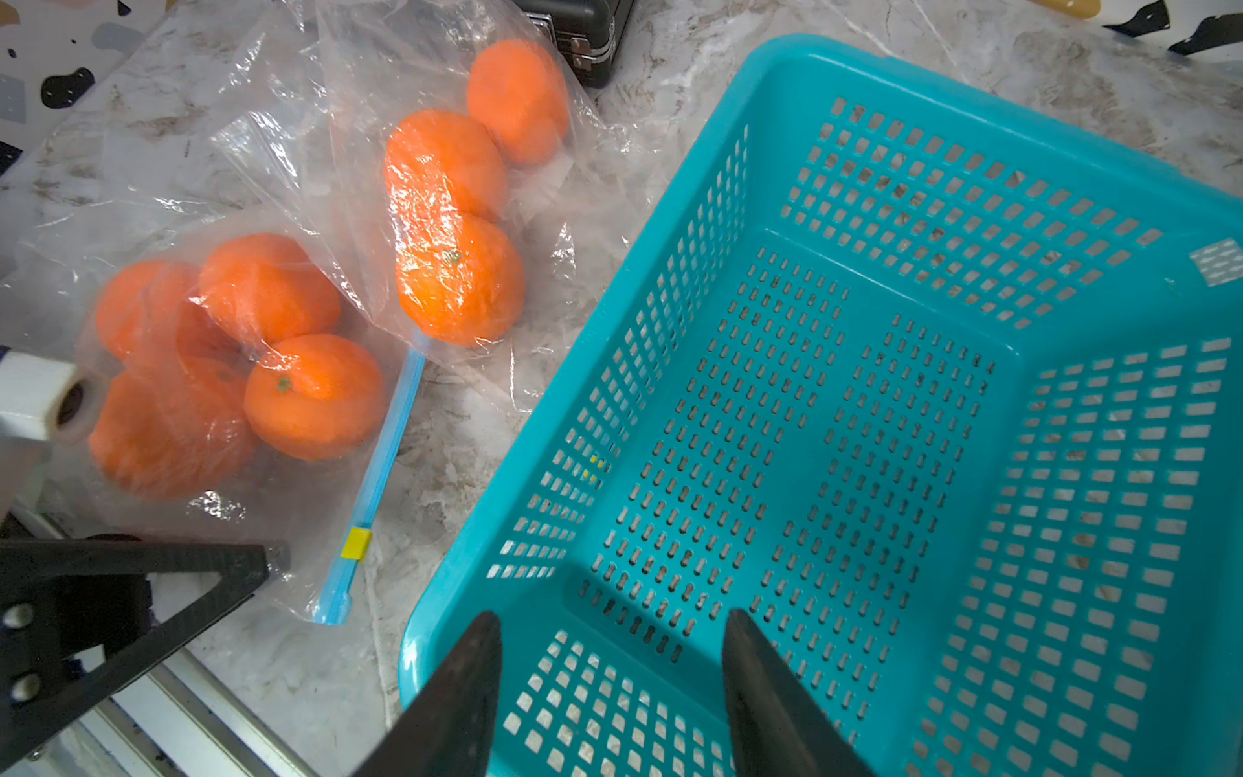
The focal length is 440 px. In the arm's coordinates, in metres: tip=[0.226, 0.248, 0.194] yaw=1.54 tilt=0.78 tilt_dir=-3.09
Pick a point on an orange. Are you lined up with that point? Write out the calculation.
Orange: pixel (316, 408)
Where the gripper would land if it went straight down: (636, 573)
Error right in the image ≈ -0.183 m
Error up in the image ≈ 0.082 m
Image right, in the arm's axes = (cos(yaw), sin(yaw)) = (cos(1.54), sin(1.54)) = (0.031, 1.000)
Image up, in the arm's axes = (-sin(yaw), cos(yaw)) = (-1.000, 0.031)
Move = error right × image right + error up × image up = -0.183 × (0.031, 1.000) + 0.082 × (-1.000, 0.031) = (-0.088, -0.180) m
New position = tip + move = (0.226, 0.248) + (-0.088, -0.180) = (0.138, 0.068) m
Distance to move = √((-0.088)² + (-0.180)²) = 0.200 m
Lined up (within 0.02 m)? 0.200 ≥ 0.02, so no
